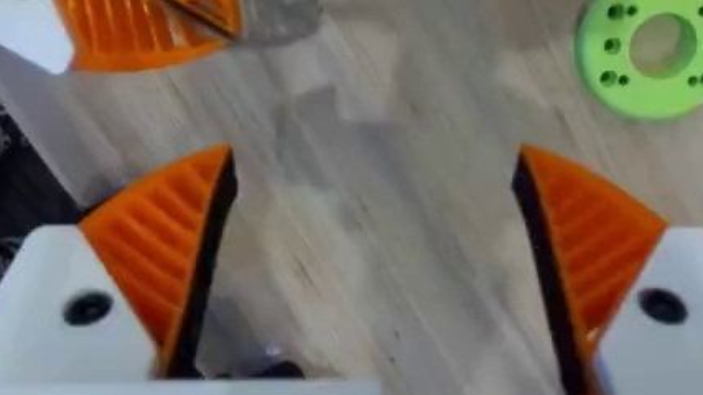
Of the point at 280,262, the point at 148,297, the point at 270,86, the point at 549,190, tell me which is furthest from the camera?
the point at 280,262

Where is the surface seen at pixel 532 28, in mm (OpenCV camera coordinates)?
(113, -105, 367)

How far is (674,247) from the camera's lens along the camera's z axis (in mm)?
127

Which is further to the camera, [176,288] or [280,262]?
[280,262]

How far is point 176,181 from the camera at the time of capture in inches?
6.30

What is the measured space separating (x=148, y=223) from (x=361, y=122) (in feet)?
0.865

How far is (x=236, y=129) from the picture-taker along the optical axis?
1.324 feet

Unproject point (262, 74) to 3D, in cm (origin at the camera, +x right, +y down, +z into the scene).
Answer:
(-5.8, -8.0, 39.0)

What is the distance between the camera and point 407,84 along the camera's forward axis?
38.5cm

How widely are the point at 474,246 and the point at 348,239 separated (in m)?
0.088

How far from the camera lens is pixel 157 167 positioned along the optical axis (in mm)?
417

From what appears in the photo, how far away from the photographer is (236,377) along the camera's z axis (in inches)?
18.57

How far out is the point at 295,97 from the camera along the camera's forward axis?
0.393 meters

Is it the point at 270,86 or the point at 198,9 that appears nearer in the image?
the point at 198,9

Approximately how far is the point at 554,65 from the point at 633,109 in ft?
0.178

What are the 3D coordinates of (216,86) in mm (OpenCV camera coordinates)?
(-89, -74, 395)

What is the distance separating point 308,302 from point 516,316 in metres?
0.149

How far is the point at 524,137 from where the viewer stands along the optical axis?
15.42 inches

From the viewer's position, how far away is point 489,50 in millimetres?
374

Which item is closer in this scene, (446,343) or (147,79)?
(147,79)

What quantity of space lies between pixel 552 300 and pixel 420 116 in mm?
269

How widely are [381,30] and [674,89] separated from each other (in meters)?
0.181

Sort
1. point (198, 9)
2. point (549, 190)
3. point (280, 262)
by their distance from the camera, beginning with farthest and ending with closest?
1. point (280, 262)
2. point (198, 9)
3. point (549, 190)
